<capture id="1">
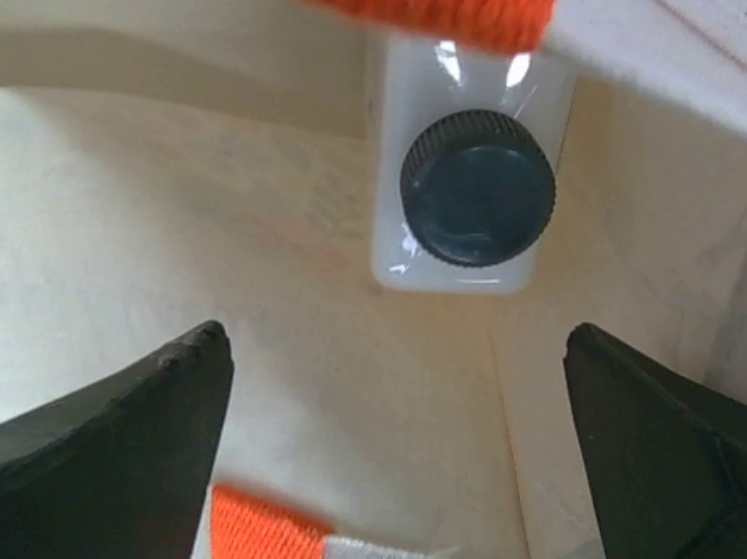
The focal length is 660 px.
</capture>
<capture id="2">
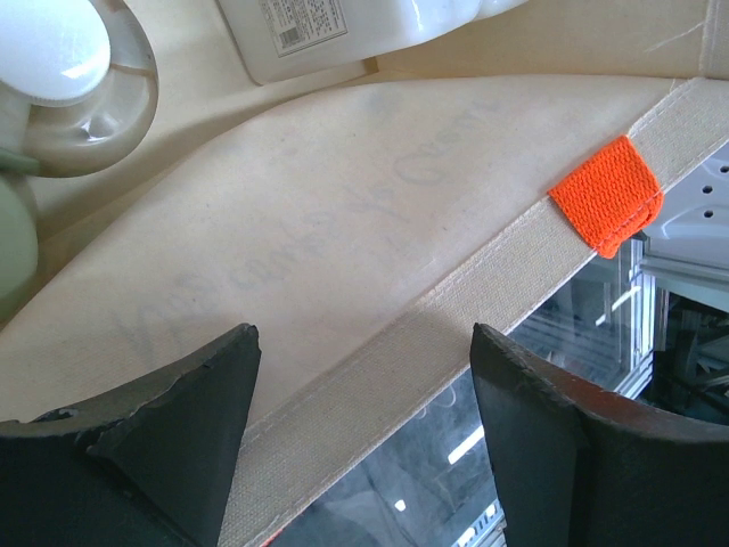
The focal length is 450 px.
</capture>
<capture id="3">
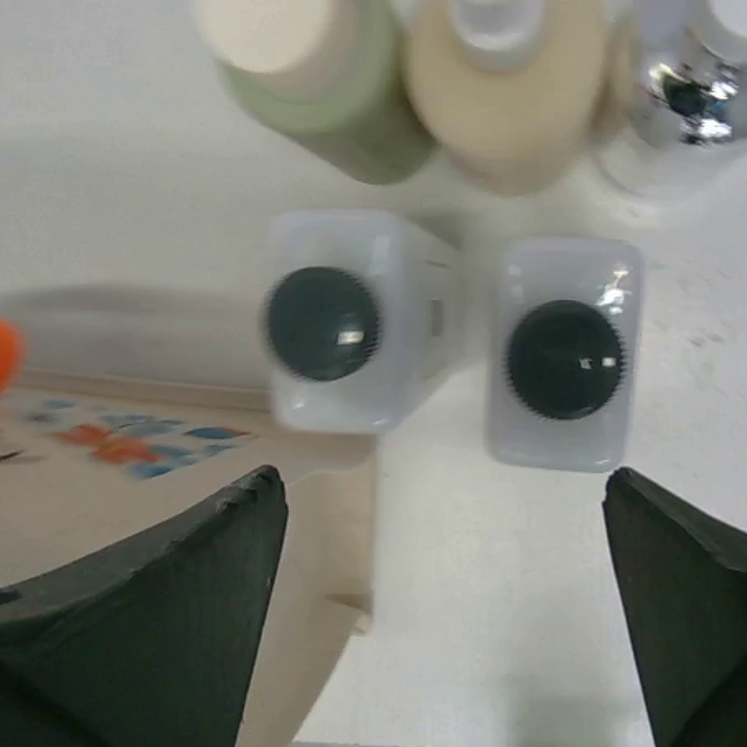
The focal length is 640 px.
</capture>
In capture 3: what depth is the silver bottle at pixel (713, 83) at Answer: 20.9 cm.
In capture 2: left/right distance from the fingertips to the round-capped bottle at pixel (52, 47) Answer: Left: 7.6 cm.
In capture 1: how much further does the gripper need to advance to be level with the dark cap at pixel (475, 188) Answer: 2.4 cm.
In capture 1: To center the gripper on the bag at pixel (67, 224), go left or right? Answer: Left.
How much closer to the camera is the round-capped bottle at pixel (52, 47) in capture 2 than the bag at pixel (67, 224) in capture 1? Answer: 11.7 cm.
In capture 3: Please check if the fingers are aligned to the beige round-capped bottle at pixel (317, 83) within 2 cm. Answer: No.
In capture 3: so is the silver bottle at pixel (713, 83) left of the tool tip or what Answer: No.
